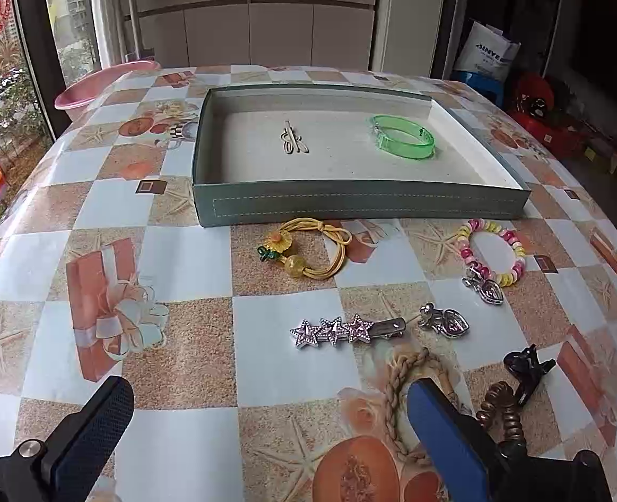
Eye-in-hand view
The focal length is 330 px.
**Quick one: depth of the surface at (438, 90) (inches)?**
Looks like 20.5 inches.

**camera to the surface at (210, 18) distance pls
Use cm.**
Close to 115.7 centimeters.

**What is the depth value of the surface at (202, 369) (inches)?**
It's 6.0 inches away.

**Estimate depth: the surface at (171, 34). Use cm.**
Looks like 116.4 centimeters.

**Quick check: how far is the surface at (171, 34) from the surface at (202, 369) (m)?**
Around 1.565 meters, point to point.

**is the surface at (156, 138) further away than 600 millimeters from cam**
No

